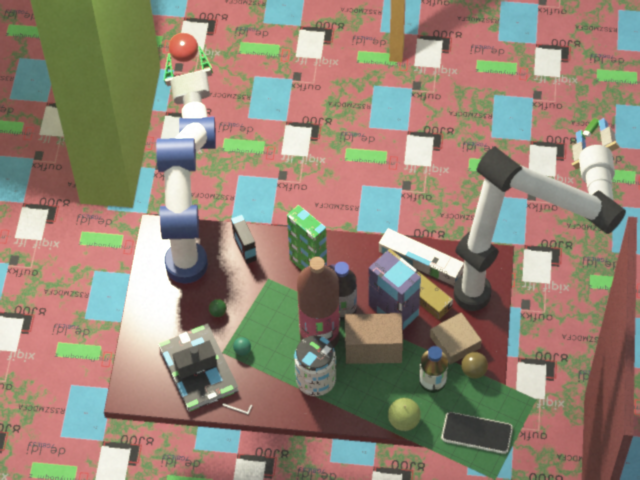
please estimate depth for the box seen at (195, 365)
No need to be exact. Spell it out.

twelve feet

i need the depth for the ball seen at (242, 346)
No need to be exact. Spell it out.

thirteen feet

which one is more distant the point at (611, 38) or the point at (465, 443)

the point at (611, 38)

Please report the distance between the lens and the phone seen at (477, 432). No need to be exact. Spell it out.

twelve feet

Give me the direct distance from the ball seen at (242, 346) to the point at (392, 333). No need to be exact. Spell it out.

one foot

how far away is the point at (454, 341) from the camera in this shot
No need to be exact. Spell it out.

thirteen feet

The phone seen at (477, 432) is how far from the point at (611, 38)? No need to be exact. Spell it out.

six feet

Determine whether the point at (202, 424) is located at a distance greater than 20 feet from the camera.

nope

